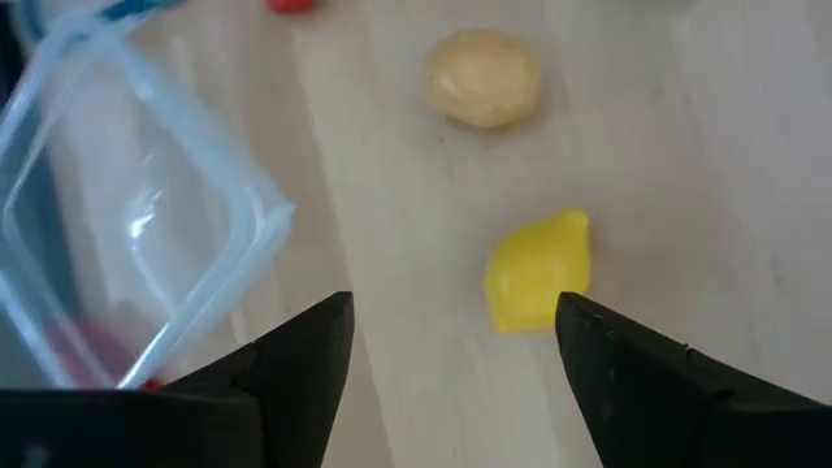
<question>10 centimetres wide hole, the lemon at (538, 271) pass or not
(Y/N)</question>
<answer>Y</answer>
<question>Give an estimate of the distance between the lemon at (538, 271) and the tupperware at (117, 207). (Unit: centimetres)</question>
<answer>around 30.2 centimetres</answer>
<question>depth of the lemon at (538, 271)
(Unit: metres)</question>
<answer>around 0.172 metres</answer>
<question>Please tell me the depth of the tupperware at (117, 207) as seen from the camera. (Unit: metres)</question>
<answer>around 0.304 metres</answer>
